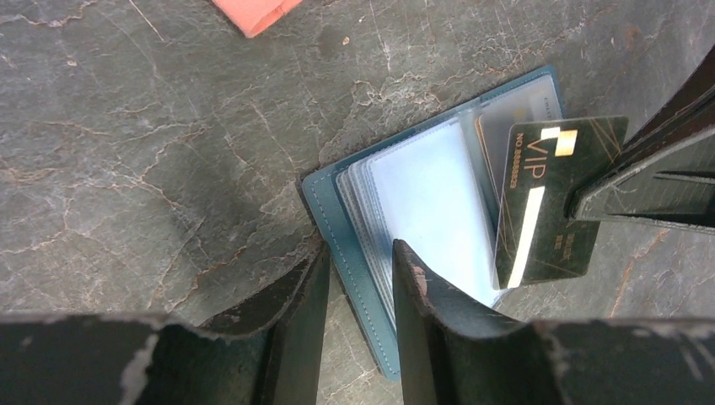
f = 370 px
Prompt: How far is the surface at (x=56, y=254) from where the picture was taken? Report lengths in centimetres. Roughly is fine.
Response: 11 cm.

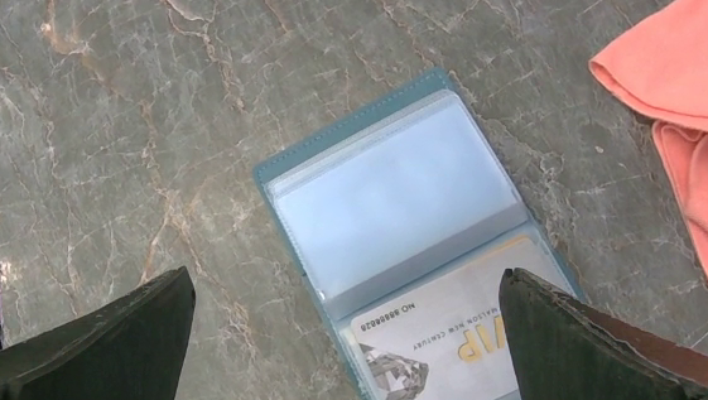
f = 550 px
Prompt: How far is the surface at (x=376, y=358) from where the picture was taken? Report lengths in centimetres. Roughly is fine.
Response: 23 cm.

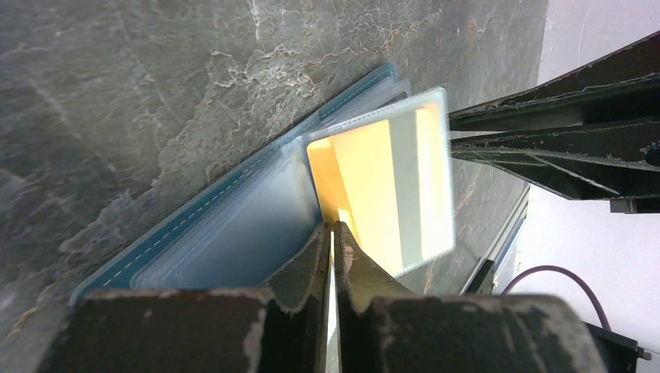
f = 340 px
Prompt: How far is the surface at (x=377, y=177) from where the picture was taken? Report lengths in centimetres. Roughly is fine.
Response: 14 cm.

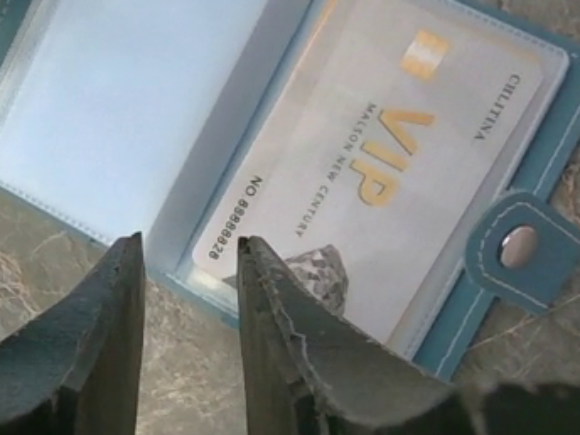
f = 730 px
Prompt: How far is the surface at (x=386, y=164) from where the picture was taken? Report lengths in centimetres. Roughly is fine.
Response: 19 cm.

